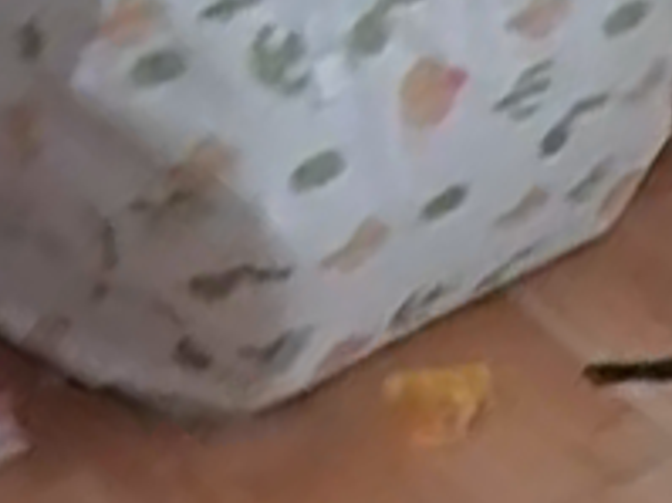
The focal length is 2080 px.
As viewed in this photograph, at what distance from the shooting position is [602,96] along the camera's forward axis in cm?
160.4

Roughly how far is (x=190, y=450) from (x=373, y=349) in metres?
0.167

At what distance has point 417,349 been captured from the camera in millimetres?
1668

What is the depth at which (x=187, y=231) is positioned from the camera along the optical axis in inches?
56.61

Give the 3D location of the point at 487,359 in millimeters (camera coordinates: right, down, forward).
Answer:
(118, 84, 1665)

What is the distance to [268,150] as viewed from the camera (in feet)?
4.724

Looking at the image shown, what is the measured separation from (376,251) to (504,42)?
0.576ft

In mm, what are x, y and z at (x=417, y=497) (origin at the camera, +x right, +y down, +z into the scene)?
(59, 181, 1558)

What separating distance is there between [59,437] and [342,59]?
1.275ft

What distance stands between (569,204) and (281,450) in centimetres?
29.7

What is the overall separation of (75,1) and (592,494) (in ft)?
1.714

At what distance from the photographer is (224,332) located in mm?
1525

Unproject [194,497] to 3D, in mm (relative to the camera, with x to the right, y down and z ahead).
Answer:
(-106, 184, 1561)

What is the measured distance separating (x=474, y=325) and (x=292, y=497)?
231mm

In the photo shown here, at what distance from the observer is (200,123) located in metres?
1.421

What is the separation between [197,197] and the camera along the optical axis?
1417 mm

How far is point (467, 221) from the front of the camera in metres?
1.558

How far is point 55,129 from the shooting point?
1434mm
